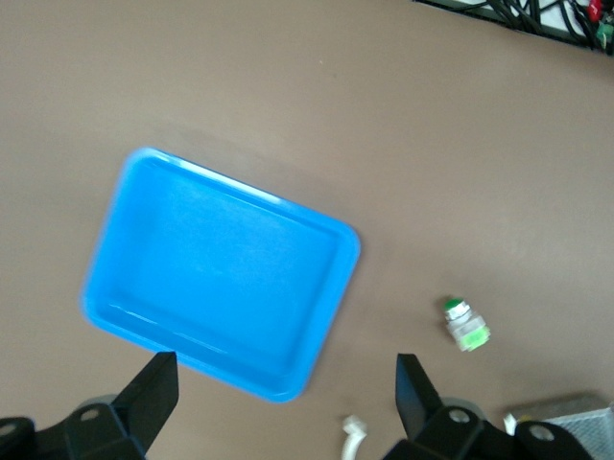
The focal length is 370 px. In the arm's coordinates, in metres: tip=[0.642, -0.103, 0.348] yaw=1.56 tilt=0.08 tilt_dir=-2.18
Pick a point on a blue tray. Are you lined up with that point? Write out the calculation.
Blue tray: at (214, 270)
Spot straight below the gripper: (320, 268)
Error right in the picture: about -0.152 m
Error up in the picture: about -0.002 m
Picture right, in the arm's axes = (cos(yaw), sin(yaw)) = (cos(1.56), sin(1.56)) = (0.011, 1.000)
Picture up, in the arm's axes = (-sin(yaw), cos(yaw)) = (-1.000, 0.011)
Move = error right * picture right + error up * picture up = -0.152 * (0.011, 1.000) + (-0.002) * (-1.000, 0.011) = (0.000, -0.152) m
New position = tip + move = (0.642, -0.103) + (0.000, -0.152) = (0.642, -0.255) m
Length of the move = sqrt(0.000^2 + (-0.152)^2) = 0.152 m
Lined up (within 0.02 m)? 0.152 >= 0.02, so no
